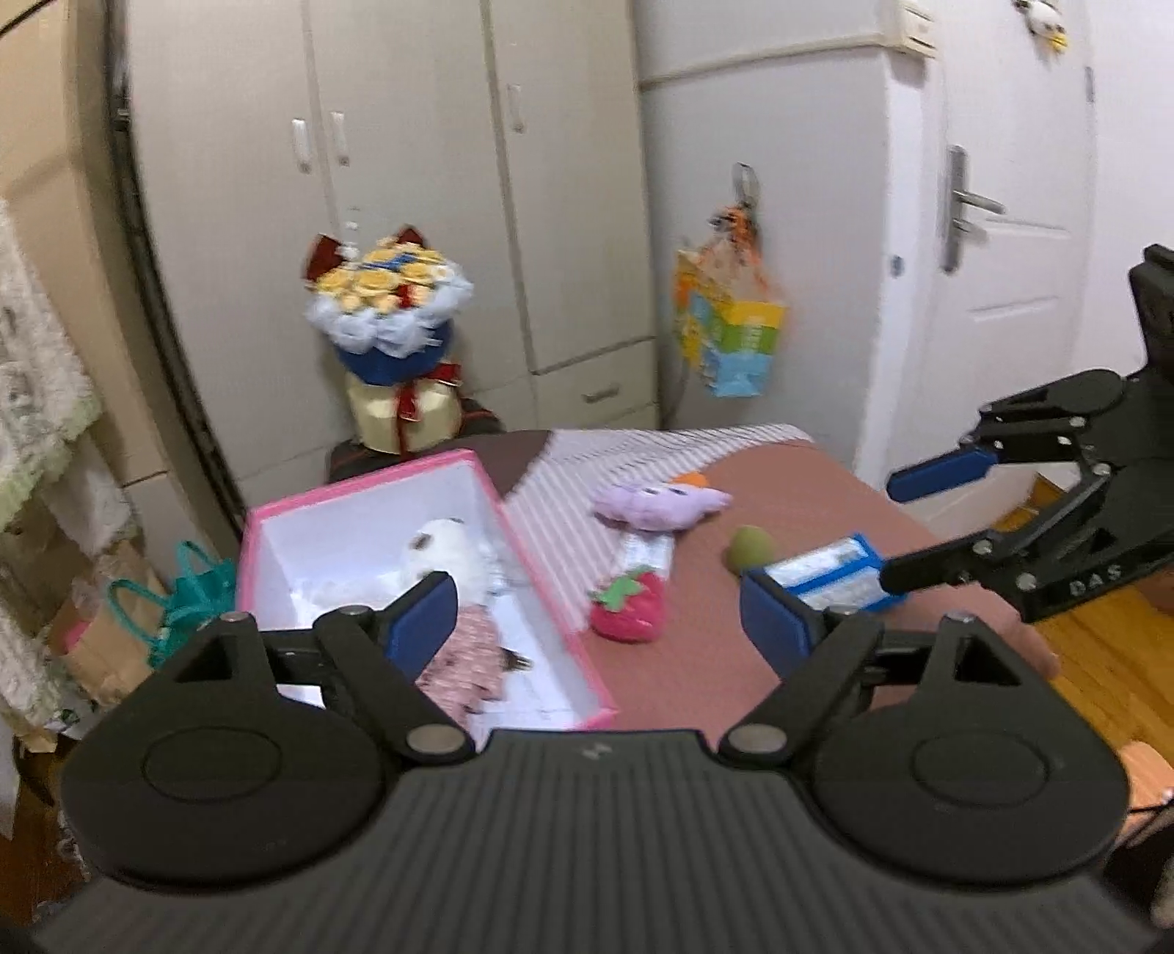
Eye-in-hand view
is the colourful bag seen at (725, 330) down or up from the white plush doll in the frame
Up

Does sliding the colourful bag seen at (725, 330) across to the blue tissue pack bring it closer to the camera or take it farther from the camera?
Closer

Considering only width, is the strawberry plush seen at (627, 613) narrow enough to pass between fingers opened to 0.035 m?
Nope

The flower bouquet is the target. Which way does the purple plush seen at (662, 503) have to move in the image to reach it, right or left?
Left

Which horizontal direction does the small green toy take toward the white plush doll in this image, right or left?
Left

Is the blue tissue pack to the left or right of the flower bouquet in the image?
Right

